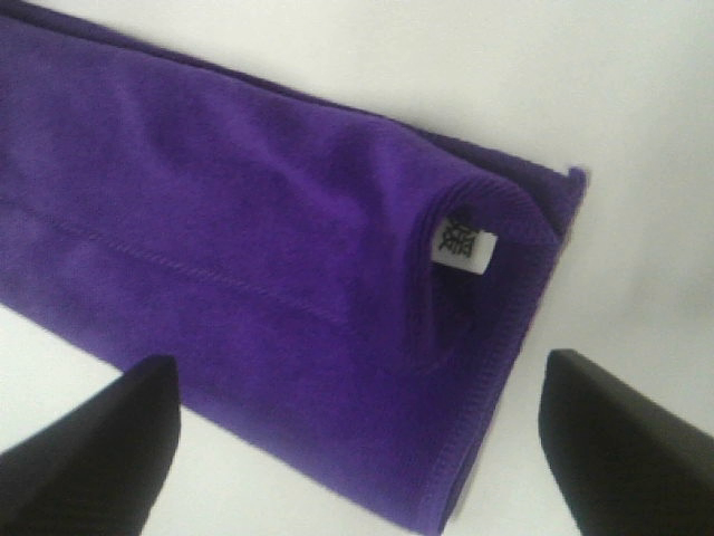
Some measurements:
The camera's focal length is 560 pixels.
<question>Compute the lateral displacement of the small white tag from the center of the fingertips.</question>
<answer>Maybe 3.3 centimeters right.</answer>
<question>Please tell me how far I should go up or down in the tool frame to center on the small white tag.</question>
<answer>Around 1.6 centimeters up, I think.</answer>
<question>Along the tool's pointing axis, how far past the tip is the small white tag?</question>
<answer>5.0 centimeters more.</answer>
